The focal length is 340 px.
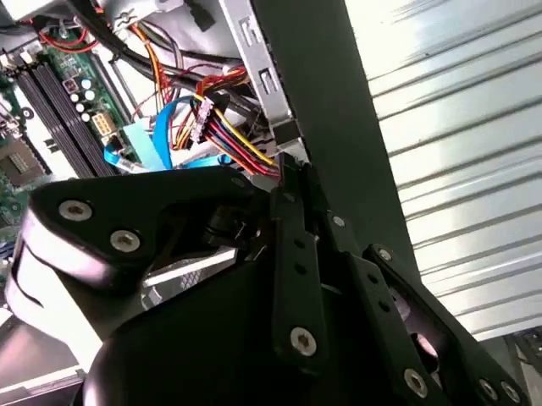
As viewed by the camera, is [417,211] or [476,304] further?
[476,304]

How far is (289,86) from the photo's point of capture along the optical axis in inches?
5.91

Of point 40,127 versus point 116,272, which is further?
point 40,127

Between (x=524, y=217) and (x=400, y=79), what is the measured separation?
8.70 inches

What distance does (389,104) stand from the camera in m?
0.325

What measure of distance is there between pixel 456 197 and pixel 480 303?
15.9cm

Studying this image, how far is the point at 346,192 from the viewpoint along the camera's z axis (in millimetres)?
171

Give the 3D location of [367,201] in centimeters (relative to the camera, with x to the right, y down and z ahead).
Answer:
(5.0, 0.0, 17.4)

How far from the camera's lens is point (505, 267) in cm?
40.1

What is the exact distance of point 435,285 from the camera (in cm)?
41.2

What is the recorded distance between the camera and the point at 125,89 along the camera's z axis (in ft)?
1.027

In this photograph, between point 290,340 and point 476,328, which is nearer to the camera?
point 290,340

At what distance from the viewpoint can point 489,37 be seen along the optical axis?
300 millimetres

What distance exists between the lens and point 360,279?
91mm

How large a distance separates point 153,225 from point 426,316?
0.083 meters

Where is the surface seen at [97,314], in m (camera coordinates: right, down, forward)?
(-0.037, 0.024, 0.071)

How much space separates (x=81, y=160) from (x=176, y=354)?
1.048 feet

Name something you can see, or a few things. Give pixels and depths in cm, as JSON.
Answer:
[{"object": "linkage", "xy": [288, 280], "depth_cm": 7.9}]
